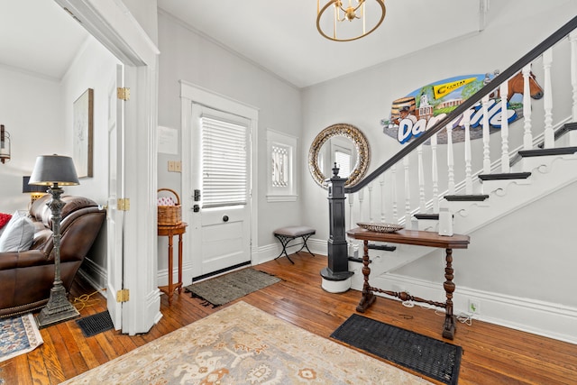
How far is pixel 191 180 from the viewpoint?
116 inches

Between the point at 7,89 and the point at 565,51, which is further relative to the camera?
the point at 7,89

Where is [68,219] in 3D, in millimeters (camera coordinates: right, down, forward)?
(-2185, 269, 2408)

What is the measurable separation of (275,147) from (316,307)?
8.75 ft

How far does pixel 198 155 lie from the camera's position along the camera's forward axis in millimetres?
3016

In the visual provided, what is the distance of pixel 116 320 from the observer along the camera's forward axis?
1912 millimetres

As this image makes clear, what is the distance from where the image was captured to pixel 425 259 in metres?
2.38

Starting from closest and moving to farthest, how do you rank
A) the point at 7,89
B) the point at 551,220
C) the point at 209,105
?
the point at 551,220
the point at 209,105
the point at 7,89

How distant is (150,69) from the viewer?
197cm

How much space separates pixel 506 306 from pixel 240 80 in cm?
387

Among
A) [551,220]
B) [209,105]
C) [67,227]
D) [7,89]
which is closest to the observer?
[551,220]

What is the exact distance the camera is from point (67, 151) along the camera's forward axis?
4152mm

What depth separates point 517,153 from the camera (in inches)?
99.3

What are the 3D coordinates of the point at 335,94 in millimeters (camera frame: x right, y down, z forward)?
(821, -1705, 4199)

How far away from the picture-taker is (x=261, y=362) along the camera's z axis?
1562 millimetres

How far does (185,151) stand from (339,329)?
2.45 metres

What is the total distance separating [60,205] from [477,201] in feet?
12.0

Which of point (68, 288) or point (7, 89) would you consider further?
point (7, 89)

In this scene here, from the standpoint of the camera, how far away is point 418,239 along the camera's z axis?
1.97 m

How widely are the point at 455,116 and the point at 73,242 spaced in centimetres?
383

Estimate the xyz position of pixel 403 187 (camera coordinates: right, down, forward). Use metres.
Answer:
(1.66, -0.08, 3.49)

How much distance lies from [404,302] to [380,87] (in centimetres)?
304

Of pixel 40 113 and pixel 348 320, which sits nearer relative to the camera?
pixel 348 320
